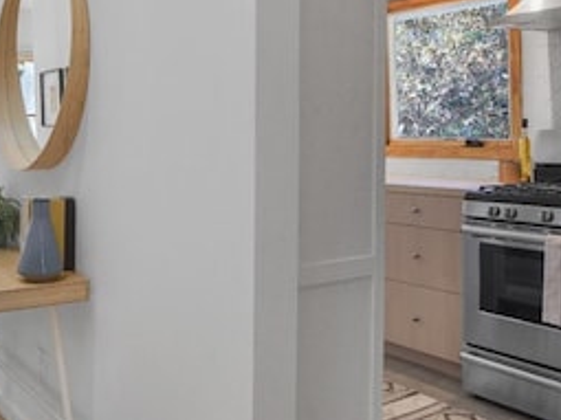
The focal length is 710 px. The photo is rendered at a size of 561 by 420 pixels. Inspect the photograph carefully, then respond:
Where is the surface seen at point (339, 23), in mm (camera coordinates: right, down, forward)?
(150, -491, 1861)

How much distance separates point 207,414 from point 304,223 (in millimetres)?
527

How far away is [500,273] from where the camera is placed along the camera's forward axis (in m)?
3.47

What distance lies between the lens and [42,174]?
264 centimetres

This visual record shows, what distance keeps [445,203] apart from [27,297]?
238cm

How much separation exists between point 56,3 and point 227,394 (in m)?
1.51

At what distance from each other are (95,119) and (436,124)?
2.99m

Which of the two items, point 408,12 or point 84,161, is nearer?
point 84,161

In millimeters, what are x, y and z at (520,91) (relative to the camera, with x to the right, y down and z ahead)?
(1333, -685, 4215)

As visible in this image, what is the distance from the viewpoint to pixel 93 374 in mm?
2307

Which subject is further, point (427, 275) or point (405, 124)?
point (405, 124)

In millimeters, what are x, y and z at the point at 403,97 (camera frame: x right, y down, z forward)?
(815, -772, 4943)

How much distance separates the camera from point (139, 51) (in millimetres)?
1975

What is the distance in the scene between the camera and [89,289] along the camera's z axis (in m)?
2.29

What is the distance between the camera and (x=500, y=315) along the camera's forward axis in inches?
137

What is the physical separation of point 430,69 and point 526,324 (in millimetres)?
1983

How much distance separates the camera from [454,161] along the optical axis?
464 cm

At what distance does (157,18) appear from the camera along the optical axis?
189 centimetres

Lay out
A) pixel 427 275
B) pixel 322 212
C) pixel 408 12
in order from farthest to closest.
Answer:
pixel 408 12
pixel 427 275
pixel 322 212

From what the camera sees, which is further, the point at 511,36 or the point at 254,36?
the point at 511,36

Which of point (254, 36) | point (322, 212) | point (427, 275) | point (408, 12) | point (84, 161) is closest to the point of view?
point (254, 36)

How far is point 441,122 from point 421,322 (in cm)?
140

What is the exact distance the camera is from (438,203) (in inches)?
152
